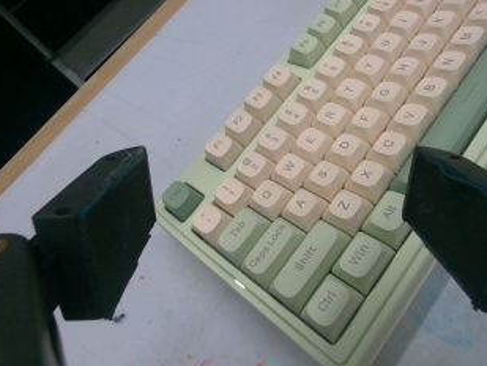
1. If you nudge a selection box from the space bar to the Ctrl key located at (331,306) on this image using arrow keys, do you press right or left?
Left
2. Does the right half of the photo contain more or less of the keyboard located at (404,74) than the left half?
More
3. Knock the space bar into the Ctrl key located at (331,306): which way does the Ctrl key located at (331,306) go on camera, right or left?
Left
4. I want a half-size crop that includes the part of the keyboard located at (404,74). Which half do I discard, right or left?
Left
